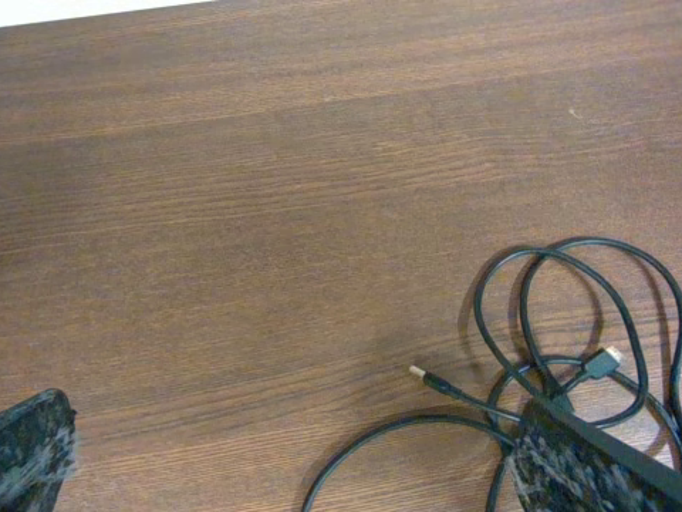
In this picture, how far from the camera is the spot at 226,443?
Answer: About 33.6 centimeters.
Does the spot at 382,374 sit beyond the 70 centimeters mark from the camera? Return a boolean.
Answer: false
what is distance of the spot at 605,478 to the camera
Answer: Its depth is about 7.5 centimeters.
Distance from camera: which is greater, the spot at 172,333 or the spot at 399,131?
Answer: I think the spot at 399,131.
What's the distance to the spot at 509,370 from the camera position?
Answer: Its depth is about 36.4 centimeters.
